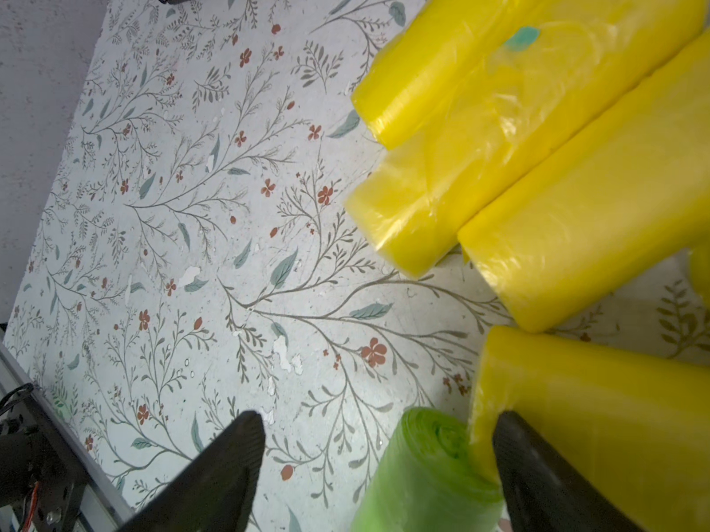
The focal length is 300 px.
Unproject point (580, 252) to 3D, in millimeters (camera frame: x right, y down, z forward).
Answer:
(73, -4, 91)

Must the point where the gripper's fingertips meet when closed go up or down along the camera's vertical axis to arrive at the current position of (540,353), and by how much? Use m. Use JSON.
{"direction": "up", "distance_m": 0.021}

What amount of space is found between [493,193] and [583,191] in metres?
0.031

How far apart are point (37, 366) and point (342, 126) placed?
0.490m

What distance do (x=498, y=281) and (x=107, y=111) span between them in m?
0.560

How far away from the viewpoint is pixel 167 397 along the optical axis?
0.266m

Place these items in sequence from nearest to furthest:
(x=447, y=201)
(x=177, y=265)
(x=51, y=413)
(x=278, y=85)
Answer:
(x=447, y=201) < (x=278, y=85) < (x=177, y=265) < (x=51, y=413)

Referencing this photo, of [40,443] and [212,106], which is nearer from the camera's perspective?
[212,106]

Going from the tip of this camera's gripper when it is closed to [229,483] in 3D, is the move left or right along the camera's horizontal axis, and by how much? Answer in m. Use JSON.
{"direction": "left", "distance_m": 0.040}

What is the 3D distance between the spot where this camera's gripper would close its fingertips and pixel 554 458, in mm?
48

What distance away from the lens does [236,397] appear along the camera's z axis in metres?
0.225

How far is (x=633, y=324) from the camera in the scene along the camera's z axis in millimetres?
115

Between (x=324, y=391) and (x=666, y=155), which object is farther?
(x=324, y=391)

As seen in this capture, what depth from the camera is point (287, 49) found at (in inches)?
10.19

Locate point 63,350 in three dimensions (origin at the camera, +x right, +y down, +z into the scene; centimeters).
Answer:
(-34.4, 9.4, 38.3)

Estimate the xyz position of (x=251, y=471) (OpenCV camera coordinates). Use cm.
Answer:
(-3.1, 5.8, 9.3)

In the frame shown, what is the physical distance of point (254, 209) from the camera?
248 millimetres

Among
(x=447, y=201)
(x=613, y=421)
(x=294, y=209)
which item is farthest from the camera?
(x=294, y=209)

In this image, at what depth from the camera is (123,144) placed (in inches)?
15.53

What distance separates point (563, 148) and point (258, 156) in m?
0.224

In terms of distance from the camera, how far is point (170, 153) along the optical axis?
330 millimetres

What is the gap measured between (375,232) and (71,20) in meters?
0.747

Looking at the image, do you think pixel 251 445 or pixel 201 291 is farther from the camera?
pixel 201 291

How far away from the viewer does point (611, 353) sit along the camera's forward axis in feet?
0.304

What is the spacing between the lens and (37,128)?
1.761ft

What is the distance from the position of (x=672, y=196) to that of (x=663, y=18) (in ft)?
0.192

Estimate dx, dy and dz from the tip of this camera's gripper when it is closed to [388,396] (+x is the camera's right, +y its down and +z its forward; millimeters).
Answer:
(11, 18, 69)
